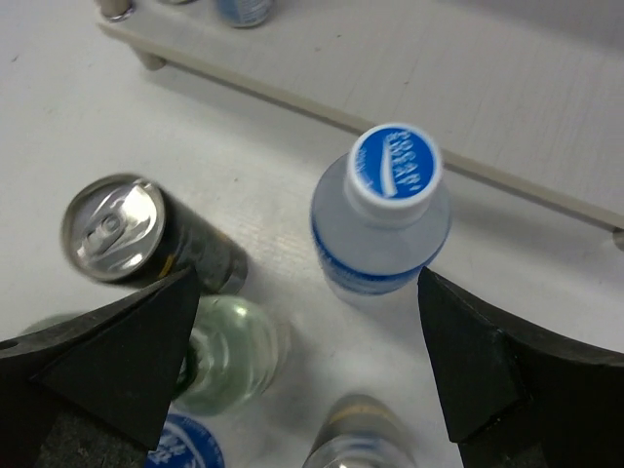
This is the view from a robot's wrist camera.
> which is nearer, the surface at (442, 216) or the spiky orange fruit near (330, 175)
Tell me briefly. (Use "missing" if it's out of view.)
missing
> Locate a blue-cap bottle and estimate the distance from the camera (centimeters). (Use "missing" if it's out of view.)
(383, 210), 11.9 cm
> Estimate the distance from the camera to the surface at (410, 79). Tell me briefly.
It's about 28.5 cm away.
